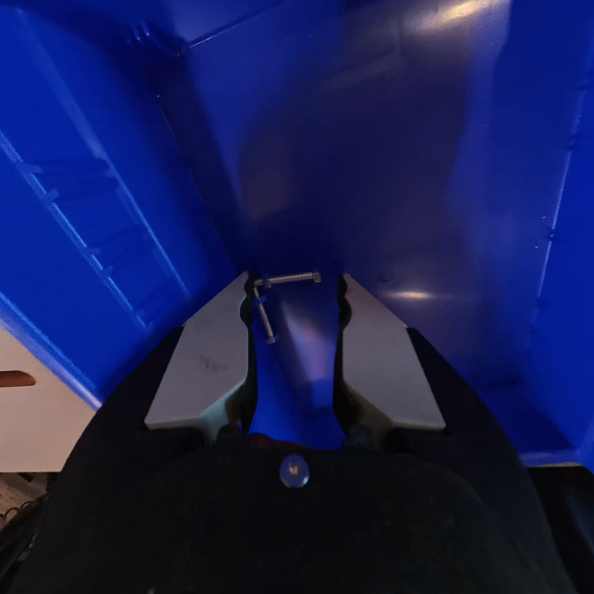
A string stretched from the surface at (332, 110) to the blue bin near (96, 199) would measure 0.105 m.
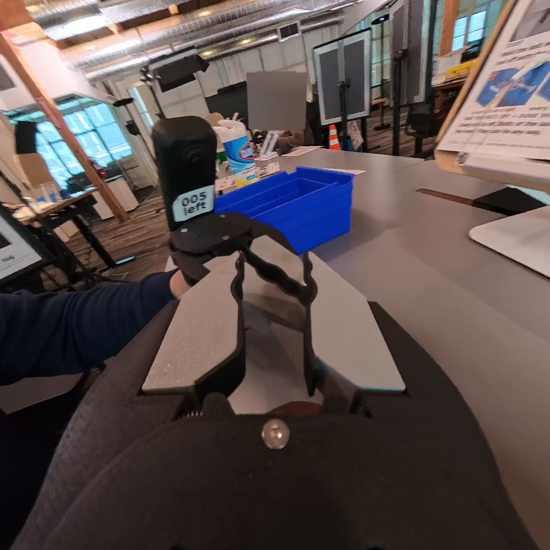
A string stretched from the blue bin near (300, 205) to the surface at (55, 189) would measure 2.548 m.
